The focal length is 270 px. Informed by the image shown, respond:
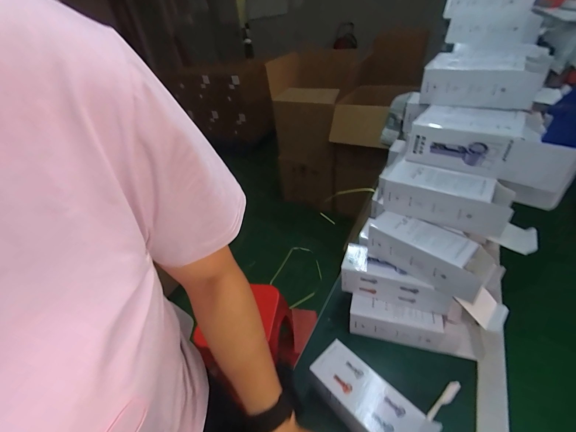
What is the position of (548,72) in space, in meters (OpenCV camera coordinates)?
(0.582, -0.322, 0.609)

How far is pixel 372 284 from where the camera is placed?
1.715ft

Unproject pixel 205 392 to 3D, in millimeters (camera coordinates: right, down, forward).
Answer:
(-115, 247, 380)

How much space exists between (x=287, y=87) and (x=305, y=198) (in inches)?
32.59

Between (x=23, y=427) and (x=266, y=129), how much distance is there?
238.7 cm

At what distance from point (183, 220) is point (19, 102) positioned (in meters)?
0.133

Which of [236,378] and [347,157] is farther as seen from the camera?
[347,157]

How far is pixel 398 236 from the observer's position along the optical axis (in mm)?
475

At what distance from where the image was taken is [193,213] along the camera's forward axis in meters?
0.241

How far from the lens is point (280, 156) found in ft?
7.380

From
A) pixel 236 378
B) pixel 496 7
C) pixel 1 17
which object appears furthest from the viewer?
pixel 496 7

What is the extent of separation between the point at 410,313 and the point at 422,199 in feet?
0.701

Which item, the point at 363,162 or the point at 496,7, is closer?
the point at 496,7

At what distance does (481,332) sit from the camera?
0.502 meters

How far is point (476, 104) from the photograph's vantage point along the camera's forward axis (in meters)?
0.523

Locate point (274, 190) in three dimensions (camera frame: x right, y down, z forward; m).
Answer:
(-0.118, -0.222, 2.320)

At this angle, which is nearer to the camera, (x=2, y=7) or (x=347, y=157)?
(x=2, y=7)

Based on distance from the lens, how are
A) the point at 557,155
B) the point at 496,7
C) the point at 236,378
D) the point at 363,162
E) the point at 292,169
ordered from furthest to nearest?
the point at 292,169 → the point at 363,162 → the point at 496,7 → the point at 557,155 → the point at 236,378

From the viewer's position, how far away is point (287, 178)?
2.242 m

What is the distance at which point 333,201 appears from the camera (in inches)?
74.47

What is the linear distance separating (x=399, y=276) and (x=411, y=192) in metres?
0.152

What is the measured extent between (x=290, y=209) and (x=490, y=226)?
1.715 metres

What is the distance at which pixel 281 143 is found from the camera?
218.9 centimetres
